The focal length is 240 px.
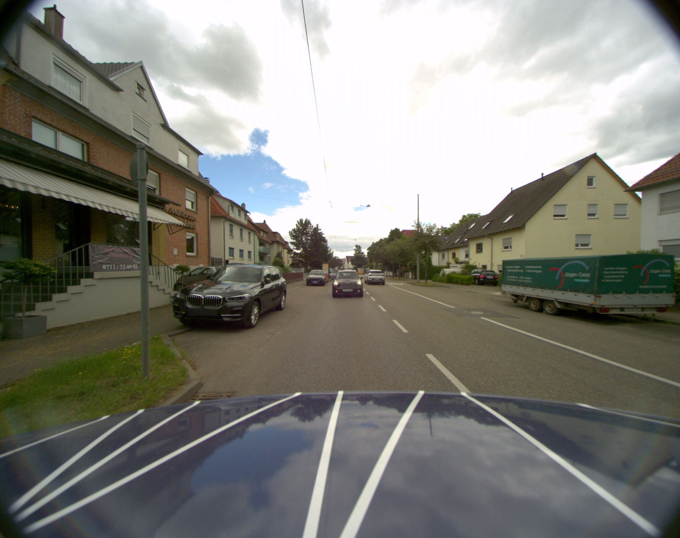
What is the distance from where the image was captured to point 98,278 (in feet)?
22.0

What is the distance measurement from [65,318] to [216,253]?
2222 centimetres

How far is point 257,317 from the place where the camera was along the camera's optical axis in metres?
6.70

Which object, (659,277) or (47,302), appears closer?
(47,302)

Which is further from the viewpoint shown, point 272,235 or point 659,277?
point 272,235

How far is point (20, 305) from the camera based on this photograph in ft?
18.4

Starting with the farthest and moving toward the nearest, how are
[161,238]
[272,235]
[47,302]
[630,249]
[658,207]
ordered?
[272,235] > [630,249] > [658,207] > [161,238] > [47,302]

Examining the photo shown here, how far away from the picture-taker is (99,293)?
22.3 ft

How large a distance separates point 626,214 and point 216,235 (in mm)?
40249

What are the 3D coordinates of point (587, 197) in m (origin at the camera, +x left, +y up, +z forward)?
(-22.35, 6.70, 21.65)

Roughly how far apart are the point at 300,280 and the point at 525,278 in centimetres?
2585

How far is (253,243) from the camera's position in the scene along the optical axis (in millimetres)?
37606

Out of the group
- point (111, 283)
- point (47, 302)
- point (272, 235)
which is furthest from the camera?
point (272, 235)

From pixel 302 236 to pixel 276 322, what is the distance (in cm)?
4194

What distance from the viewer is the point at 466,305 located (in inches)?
456

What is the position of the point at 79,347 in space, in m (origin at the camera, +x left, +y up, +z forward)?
(5.29, -1.52, 4.83)

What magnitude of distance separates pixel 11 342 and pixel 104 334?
1324 mm

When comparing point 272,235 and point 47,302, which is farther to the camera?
point 272,235

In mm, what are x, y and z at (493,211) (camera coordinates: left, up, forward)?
(-20099, 7900, 31647)

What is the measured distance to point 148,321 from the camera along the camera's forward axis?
7.14 metres

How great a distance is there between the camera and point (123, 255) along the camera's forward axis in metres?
7.57

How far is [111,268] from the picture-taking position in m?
7.15

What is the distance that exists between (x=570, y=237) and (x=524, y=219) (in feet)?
13.8
